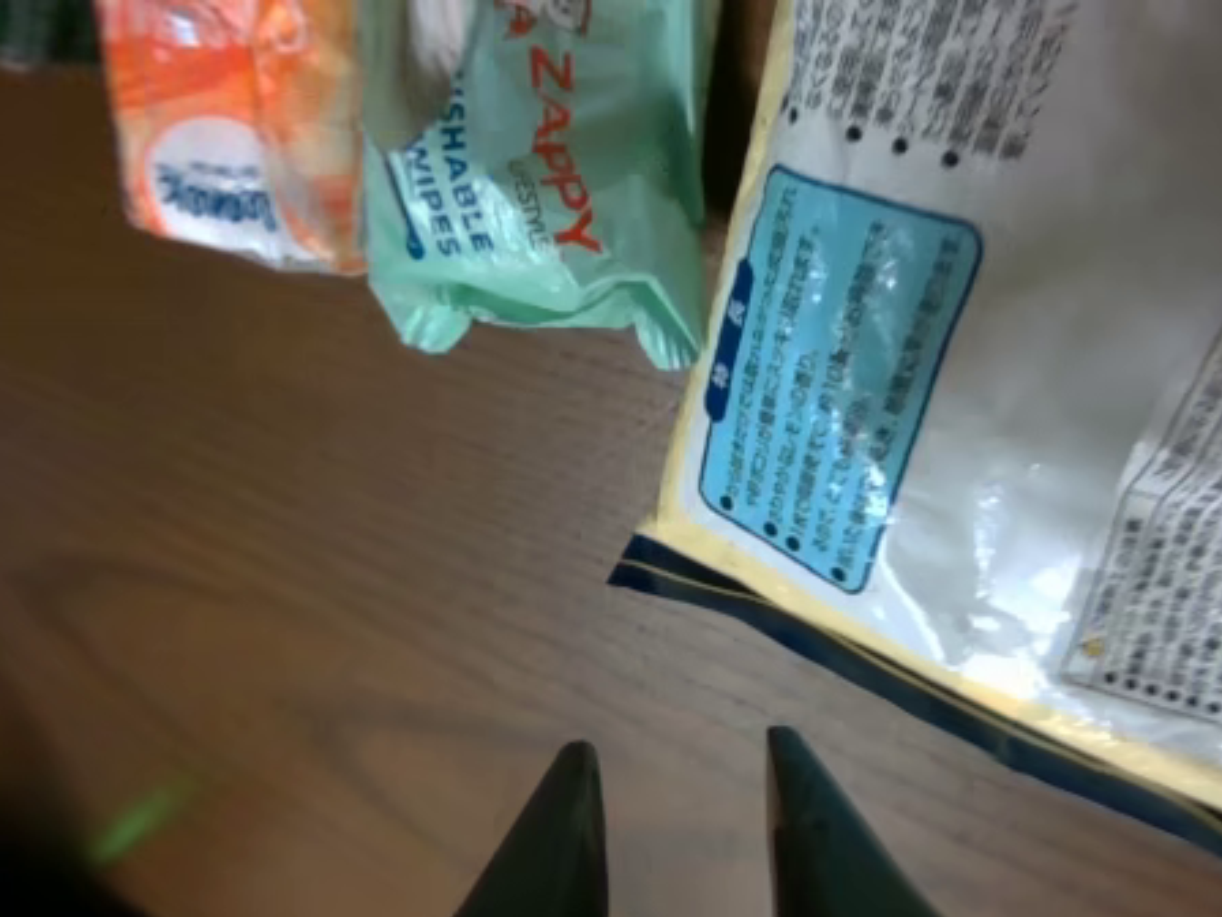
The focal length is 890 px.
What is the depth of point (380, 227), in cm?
14.0
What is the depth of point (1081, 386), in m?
0.111
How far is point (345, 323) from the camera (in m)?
0.200
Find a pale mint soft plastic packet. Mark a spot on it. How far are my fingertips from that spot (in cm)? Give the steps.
Where the fingertips would meet: at (658, 812), depth ≈ 9.5 cm
Pale mint soft plastic packet: at (538, 200), depth ≈ 12.6 cm
Forward = object depth - fingertip depth = 12.6 - 9.5 = 3.1 cm
Right of the fingertips ≈ -1.7 cm
Down from the fingertips ≈ -7.6 cm
Straight-line distance = √(forward² + right² + down²) = √(3.1² + (-1.7)² + (-7.6)²) = 8.4 cm
